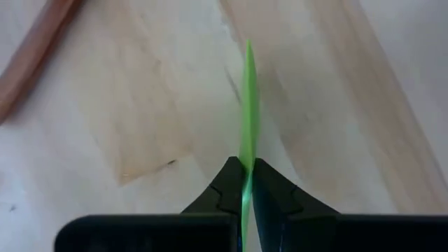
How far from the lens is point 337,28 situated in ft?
0.387

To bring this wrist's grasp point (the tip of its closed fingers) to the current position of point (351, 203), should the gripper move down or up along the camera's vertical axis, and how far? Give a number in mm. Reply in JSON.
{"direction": "down", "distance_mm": 22}

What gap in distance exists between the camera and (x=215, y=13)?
0.377 ft

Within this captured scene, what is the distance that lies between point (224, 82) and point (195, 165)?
4.5cm

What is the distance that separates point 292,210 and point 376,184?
90mm

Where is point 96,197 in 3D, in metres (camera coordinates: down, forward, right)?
(0.036, 0.116, -0.067)

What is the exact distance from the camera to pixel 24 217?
0.115 metres

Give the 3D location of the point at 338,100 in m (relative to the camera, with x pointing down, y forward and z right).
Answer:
(-0.014, 0.120, 0.060)

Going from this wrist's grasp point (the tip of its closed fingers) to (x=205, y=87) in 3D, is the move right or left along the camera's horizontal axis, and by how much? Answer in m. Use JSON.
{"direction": "left", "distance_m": 0.020}

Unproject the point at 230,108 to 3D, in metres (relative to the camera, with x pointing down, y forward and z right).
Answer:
(-0.010, 0.117, 0.002)

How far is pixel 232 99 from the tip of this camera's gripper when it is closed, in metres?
0.035

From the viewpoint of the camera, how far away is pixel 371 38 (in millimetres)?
119

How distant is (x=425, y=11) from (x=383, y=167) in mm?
86

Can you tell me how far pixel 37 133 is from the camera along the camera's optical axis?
114mm

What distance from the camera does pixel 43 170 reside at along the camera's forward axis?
11.5 centimetres

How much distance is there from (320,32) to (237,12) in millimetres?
45

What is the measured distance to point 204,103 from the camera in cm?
11.7

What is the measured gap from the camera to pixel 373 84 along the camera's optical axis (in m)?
0.120

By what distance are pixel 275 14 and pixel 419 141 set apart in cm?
10.4

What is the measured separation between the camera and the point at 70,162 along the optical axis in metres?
0.115

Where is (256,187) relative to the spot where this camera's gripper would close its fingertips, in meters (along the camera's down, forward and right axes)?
(0.004, -0.023, 0.002)

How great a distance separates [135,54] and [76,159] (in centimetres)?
6.1
